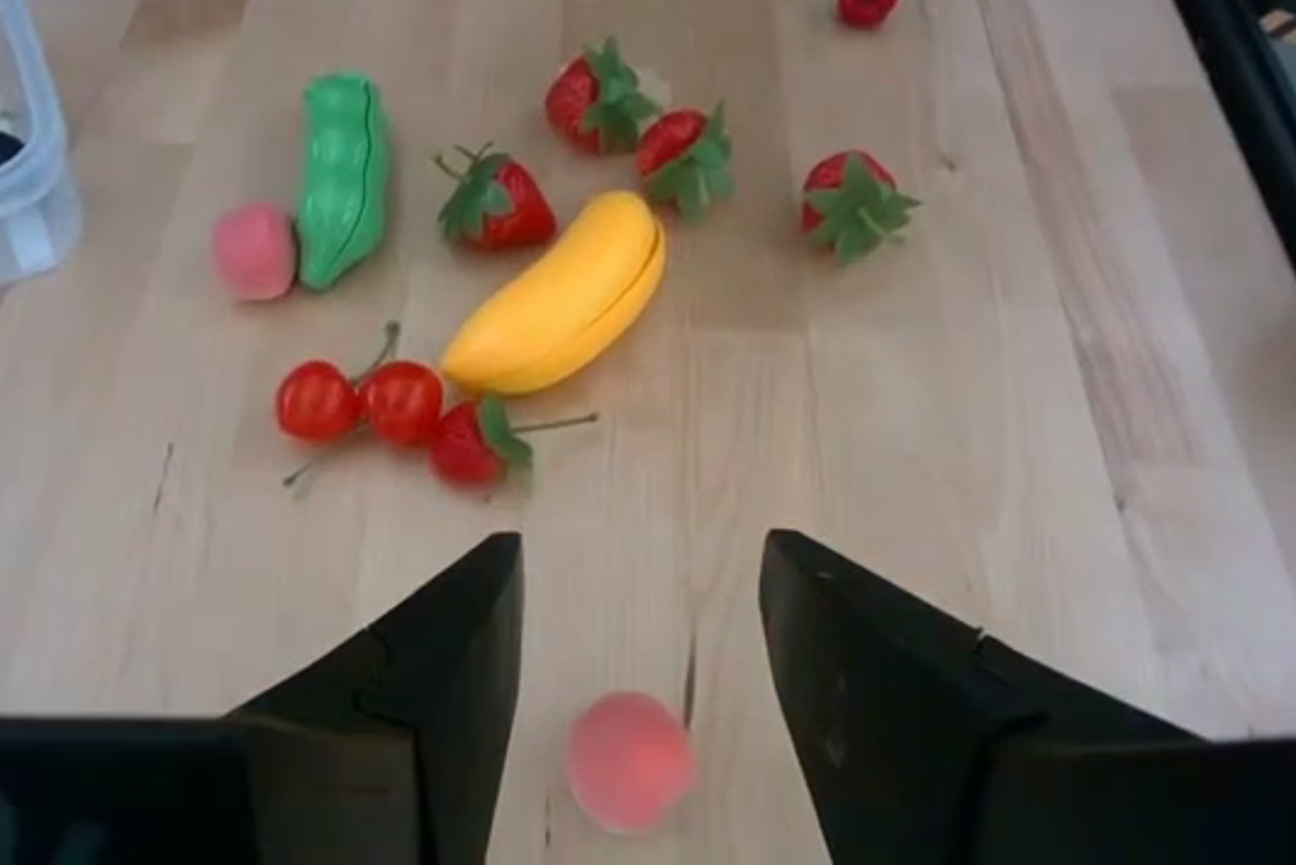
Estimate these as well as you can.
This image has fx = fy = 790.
Question: From this photo, how wide is the yellow banana at x=554, y=317?
[A] 6 cm
[B] 3 cm
Answer: [B] 3 cm

Question: Is it the yellow banana at x=554, y=317 or the pink ball at x=629, y=756 that's farther from the camera?
[A] the yellow banana
[B] the pink ball
Answer: [A] the yellow banana

Question: How wide is the pink ball at x=629, y=756, so I know how far to open the claw?
[A] 5 cm
[B] 3 cm
Answer: [B] 3 cm

Question: Using depth, how far is the yellow banana at x=554, y=317 from the pink ball at x=629, y=756?
[A] 24 cm
[B] 12 cm
Answer: [B] 12 cm

Question: The yellow banana at x=554, y=317 — how long is it?
[A] 4 cm
[B] 8 cm
[C] 6 cm
[D] 3 cm
Answer: [B] 8 cm

